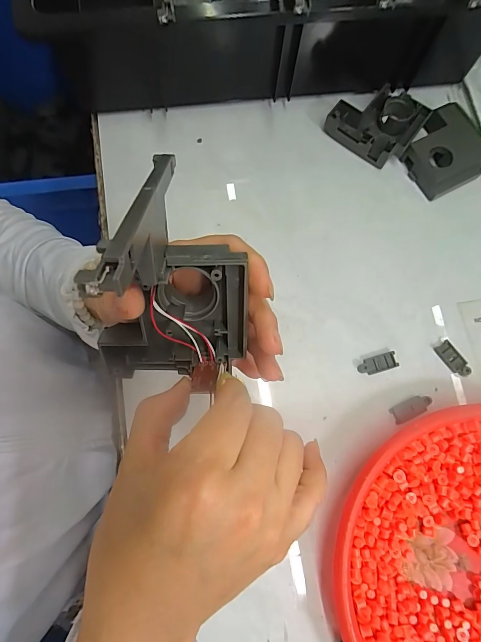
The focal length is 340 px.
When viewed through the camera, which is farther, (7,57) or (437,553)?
(7,57)

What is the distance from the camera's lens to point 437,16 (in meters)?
0.330

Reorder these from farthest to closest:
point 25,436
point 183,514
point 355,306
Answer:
point 355,306 > point 25,436 > point 183,514

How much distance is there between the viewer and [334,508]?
0.892 ft

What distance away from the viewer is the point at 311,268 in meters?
0.345

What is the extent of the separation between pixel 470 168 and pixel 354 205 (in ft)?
0.379

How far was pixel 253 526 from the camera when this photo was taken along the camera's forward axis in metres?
0.117

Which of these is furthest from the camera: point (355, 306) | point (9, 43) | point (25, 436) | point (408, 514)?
point (9, 43)

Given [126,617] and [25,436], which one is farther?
[25,436]

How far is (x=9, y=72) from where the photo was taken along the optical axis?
75.8cm

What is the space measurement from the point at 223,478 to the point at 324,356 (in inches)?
8.47

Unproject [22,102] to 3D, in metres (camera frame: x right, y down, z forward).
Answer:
(-0.475, -0.463, 0.799)

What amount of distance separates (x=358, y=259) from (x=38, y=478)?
324 millimetres

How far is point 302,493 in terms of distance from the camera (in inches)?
6.02

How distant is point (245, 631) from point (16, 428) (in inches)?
9.07

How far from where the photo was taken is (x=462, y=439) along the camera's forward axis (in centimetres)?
27.1

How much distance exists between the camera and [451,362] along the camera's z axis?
0.314 m

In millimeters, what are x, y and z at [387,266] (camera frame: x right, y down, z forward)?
(145, -50, 350)

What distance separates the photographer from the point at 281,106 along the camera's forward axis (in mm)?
404

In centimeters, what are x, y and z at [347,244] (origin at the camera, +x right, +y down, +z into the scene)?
(10.7, -7.2, 35.7)

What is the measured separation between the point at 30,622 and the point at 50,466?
0.093m

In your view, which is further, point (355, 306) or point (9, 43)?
point (9, 43)

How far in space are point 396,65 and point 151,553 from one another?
46.4cm
